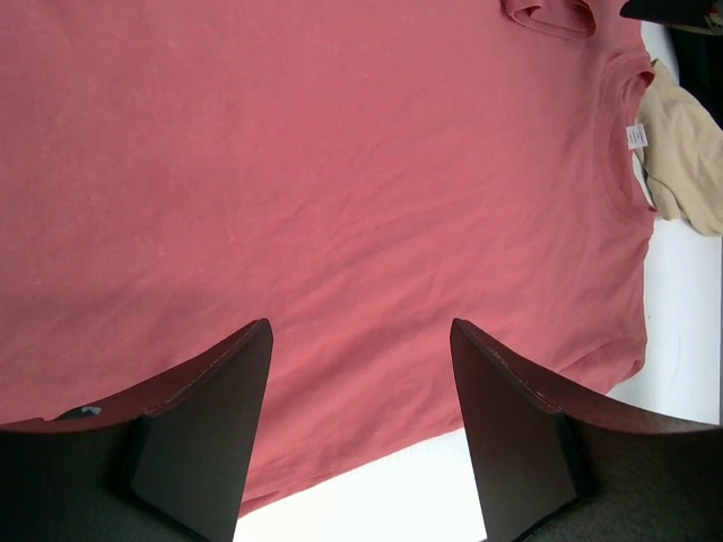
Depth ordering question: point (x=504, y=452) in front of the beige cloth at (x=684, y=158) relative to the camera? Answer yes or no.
yes
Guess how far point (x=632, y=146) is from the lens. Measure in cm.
47.0 cm
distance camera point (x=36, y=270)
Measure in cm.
20.6 cm
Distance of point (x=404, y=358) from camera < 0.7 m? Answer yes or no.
yes
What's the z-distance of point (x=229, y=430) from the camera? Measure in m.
0.108 m
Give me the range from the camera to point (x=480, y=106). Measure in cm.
36.3 cm
